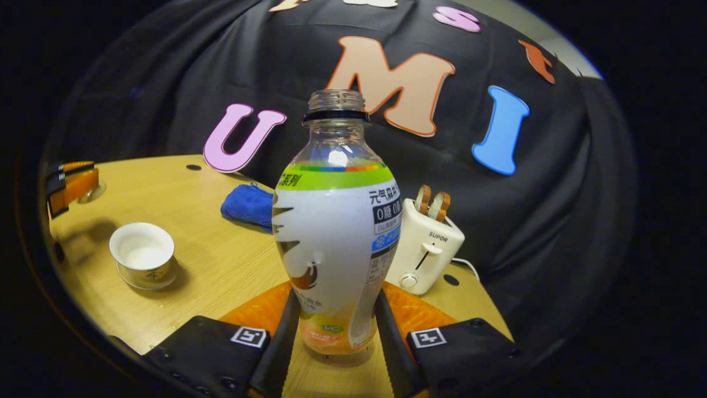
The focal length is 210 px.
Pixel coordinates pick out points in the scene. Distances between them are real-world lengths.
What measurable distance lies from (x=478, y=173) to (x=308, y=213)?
0.593 meters

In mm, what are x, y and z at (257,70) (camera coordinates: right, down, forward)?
(-338, -526, 523)

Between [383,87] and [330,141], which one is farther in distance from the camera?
[383,87]

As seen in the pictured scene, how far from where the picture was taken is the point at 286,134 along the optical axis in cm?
55.4

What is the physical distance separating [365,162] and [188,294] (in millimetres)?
210

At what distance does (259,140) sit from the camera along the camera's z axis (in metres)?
0.531

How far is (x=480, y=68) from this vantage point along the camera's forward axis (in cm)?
41.6

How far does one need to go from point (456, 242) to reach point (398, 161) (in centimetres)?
35.4

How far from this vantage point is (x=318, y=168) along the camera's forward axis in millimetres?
79

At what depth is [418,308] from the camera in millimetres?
96

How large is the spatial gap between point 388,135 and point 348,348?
545 mm

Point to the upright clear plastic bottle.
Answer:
[336, 228]

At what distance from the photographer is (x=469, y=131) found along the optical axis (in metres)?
0.481

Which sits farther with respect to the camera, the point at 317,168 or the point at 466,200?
the point at 466,200

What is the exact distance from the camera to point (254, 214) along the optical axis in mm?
302

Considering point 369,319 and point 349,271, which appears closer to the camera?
point 349,271

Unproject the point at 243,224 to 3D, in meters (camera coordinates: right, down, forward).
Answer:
(-0.188, 0.050, 0.306)

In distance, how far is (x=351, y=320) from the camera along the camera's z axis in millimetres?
100
